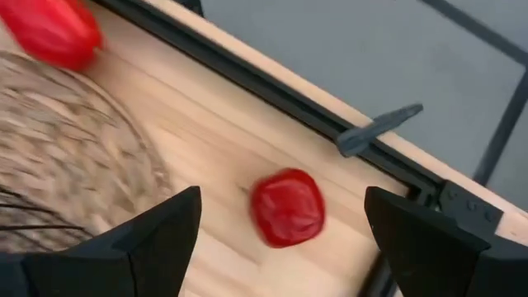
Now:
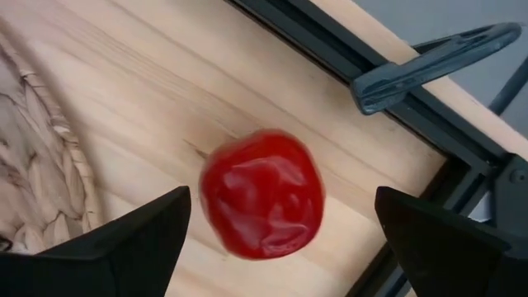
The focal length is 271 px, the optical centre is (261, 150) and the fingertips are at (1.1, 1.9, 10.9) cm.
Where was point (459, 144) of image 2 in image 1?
[412, 176]
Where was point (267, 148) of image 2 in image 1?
[289, 174]
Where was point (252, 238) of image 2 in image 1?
[281, 231]
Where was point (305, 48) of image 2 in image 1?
[305, 121]
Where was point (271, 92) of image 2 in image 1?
[286, 148]
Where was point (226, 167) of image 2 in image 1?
[264, 189]
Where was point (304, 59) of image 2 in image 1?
[305, 128]
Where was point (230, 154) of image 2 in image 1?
[267, 180]
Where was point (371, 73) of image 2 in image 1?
[345, 133]
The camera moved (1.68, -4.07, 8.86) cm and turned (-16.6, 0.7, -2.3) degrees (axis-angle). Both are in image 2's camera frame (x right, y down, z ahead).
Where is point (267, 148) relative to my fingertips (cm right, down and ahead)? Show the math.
Same point in image 1: (289, 174)
Lens distortion: small
With the camera's turn undone = (289, 174) rotated by (16.6, -0.7, 2.3) degrees = (287, 96)
Shift in y = 96 − 148 = -52 px
Pixels from centre = 96 − 150 = -54 px
Depth = (focal length × move down − pixels from centre × move ahead) / shift = (271 × (-4.07) − (-54) × 8.86) / (-52) = (-1102.97 − (-478.44)) / (-52) = -624.53 / (-52) = 12.0 cm
Right of the camera = (x − centre x) × depth / focal length = (267 − 261) × 12.0 / 271 = 0.3 cm
Down from the camera = (y − centre y) × depth / focal length = (148 − 150) × 12.0 / 271 = -0.1 cm
From the fingertips = (right, down, depth) − fingertips = (0.3, -0.1, 12.0) − (1.1, 1.9, 10.9) = (-0.8, -2.0, 1.1) cm
Between the fingers? no
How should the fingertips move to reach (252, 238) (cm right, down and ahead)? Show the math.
Same point in image 1: (281, 231)
Lens distortion: small
With the camera's turn undone = (281, 231) rotated by (16.6, -0.7, 2.3) degrees = (275, 151)
Shift in y = 151 − 238 = -87 px
Pixels from centre = 151 − 150 = 1 px
Depth = (focal length × move down − pixels from centre × move ahead) / shift = (271 × (-4.07) − 1 × 8.86) / (-87) = (-1102.97 − 8.86) / (-87) = -1111.83 / (-87) = 12.8 cm
Right of the camera = (x − centre x) × depth / focal length = (252 − 261) × 12.8 / 271 = -0.4 cm
Down from the camera = (y − centre y) × depth / focal length = (238 − 150) × 12.8 / 271 = 4.2 cm
From the fingertips = (right, down, depth) − fingertips = (-0.4, 4.2, 12.8) − (1.1, 1.9, 10.9) = (-1.5, 2.3, 1.9) cm
Between the fingers? no
